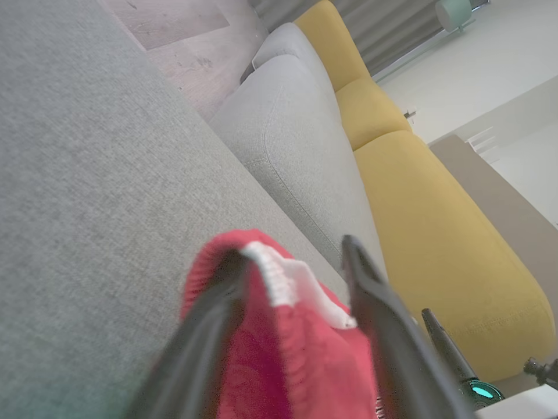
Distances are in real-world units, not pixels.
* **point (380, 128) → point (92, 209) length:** 1.622 m
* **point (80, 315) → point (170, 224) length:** 0.061 m
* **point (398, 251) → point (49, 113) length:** 0.895 m
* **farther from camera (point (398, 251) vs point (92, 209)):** point (398, 251)
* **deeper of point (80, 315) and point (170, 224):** point (170, 224)
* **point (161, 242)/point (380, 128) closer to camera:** point (161, 242)
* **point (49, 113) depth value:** 0.124 m
